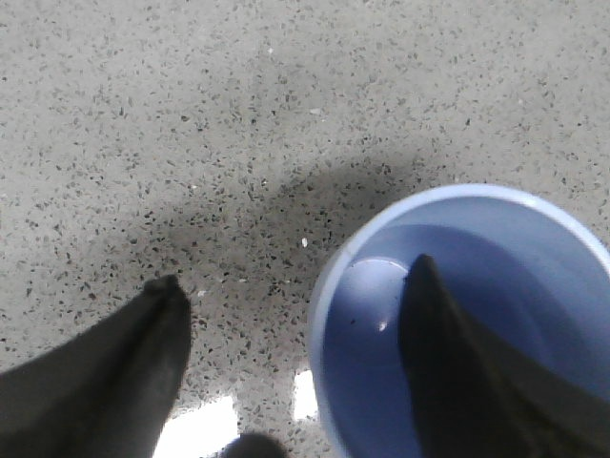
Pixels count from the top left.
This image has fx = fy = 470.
est. distance the point at (171, 47) to the point at (123, 148) (millimeters): 53
depth at the point at (123, 148) (millimeters): 214
viewer distance to the point at (166, 253) (millimeters): 209
camera depth of the point at (309, 164) (millimeters): 219
estimated depth of the point at (171, 47) (millimeters): 223
distance camera to the point at (227, 405) (millimeters): 201
the point at (304, 127) depth (millimeters): 221
